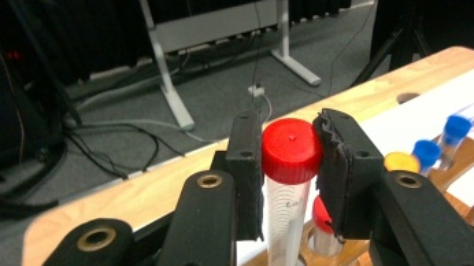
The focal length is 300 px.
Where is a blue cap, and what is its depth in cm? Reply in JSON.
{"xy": [426, 150], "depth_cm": 19.5}
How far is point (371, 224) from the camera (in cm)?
7.7
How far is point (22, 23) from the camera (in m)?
1.09
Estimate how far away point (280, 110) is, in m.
1.48
